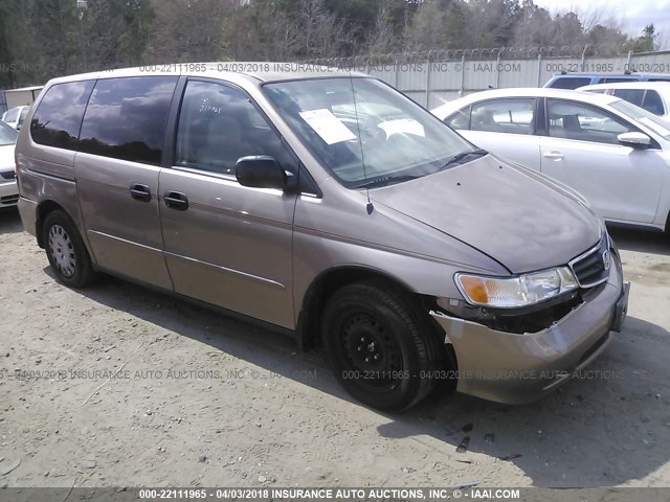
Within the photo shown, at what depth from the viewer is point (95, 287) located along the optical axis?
534cm

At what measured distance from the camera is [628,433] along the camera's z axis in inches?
120

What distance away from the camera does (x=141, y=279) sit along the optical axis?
4.51m

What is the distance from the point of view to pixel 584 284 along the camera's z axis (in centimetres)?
306

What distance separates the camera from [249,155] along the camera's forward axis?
362cm

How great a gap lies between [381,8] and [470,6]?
858 centimetres

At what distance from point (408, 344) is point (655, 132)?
4457 mm

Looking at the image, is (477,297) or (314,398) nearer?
(477,297)

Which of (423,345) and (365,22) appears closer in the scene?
(423,345)

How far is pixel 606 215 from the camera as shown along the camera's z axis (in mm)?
6137

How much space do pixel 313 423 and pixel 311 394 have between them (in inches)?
11.5

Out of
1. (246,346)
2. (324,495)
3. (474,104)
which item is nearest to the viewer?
(324,495)

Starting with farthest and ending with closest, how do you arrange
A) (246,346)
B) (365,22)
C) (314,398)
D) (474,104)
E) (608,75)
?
(365,22) → (608,75) → (474,104) → (246,346) → (314,398)

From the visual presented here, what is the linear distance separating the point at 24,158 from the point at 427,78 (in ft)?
67.6

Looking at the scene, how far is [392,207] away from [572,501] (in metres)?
1.61

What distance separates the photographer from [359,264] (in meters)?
3.10

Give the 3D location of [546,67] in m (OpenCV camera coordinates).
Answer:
(7.51, -6.51, 20.98)

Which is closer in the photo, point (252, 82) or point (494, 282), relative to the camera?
point (494, 282)

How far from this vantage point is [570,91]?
6.54 m

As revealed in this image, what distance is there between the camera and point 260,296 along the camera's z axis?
3646 mm

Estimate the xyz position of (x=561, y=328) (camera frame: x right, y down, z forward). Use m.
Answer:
(1.10, 0.38, 2.88)

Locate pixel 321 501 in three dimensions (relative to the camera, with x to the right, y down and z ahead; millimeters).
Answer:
(-60, 1150, 2717)

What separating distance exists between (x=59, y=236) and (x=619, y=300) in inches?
175
